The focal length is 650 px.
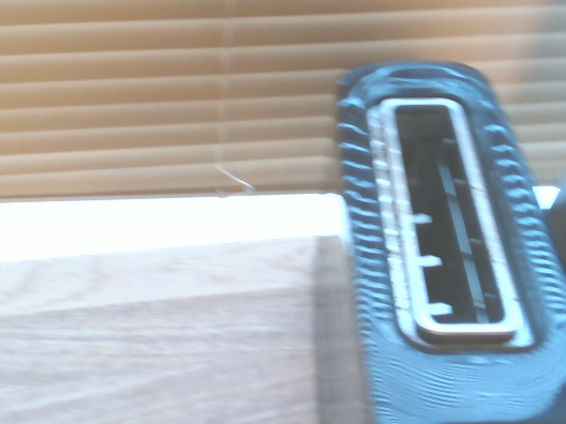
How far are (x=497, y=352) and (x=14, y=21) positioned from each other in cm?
32.9

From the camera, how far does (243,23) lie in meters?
0.401

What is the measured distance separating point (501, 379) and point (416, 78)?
157 millimetres

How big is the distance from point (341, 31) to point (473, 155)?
0.154m

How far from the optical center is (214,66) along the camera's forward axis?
1.379 ft

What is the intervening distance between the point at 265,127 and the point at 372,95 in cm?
15.6

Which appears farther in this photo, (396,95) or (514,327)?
(396,95)

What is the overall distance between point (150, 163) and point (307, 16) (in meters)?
0.154

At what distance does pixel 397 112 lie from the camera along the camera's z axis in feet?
1.005

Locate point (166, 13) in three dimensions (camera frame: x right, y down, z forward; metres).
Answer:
(-0.070, -0.119, 0.393)

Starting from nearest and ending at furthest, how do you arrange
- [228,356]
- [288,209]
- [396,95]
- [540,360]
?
[540,360], [396,95], [228,356], [288,209]

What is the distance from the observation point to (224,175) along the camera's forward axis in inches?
18.71

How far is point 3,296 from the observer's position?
15.86 inches

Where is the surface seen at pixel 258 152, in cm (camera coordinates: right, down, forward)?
(-1.7, -4.3, 46.9)

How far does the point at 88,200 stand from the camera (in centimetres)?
46.4

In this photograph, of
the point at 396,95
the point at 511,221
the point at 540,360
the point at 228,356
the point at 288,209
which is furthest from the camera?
the point at 288,209

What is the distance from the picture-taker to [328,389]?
0.361 m

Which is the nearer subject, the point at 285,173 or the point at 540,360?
the point at 540,360

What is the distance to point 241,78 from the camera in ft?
1.403

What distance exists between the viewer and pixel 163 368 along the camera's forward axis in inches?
14.73

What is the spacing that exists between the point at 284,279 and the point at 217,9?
17.3cm

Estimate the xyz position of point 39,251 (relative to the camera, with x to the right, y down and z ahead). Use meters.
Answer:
(-0.159, 0.026, 0.429)

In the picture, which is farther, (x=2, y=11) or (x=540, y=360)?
(x=2, y=11)
